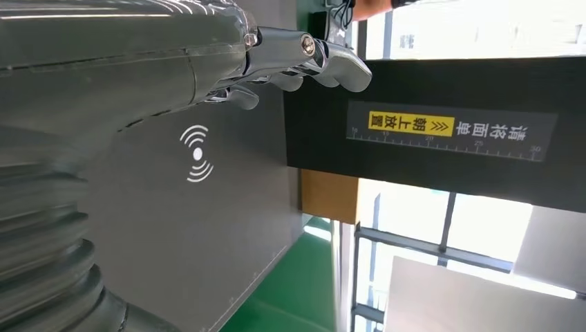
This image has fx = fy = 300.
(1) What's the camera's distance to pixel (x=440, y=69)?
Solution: roughly 294 millimetres
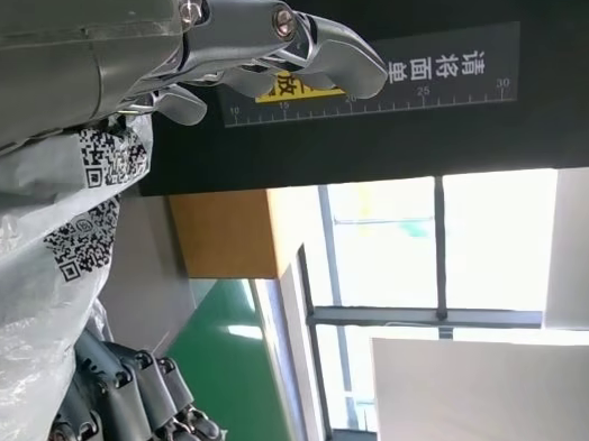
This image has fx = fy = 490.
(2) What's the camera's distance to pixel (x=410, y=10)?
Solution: roughly 301 millimetres
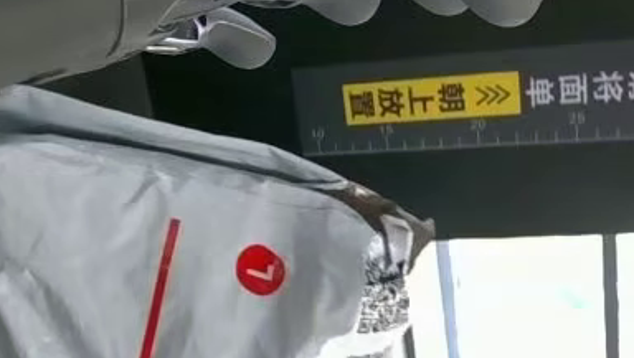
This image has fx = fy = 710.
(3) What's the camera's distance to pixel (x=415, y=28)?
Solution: roughly 344 millimetres
